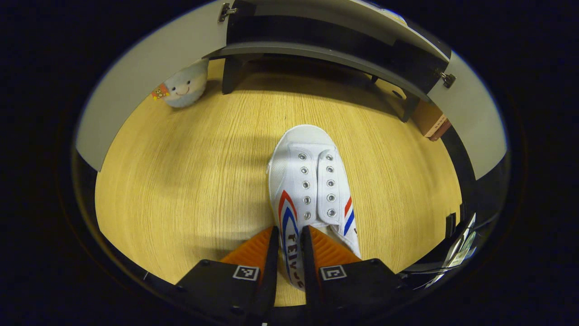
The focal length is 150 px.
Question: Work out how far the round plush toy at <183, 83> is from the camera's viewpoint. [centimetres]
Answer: 17 centimetres

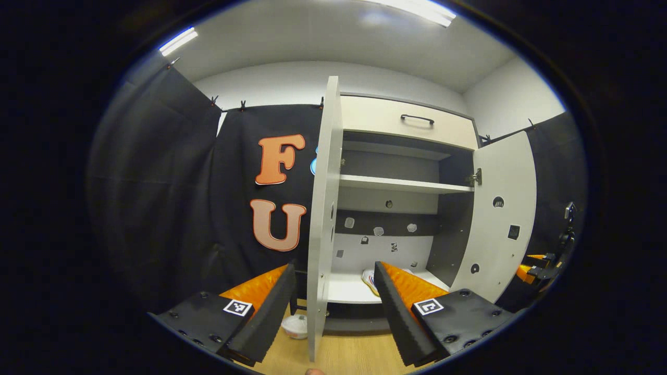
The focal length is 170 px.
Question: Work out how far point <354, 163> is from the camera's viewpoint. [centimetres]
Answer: 74 centimetres

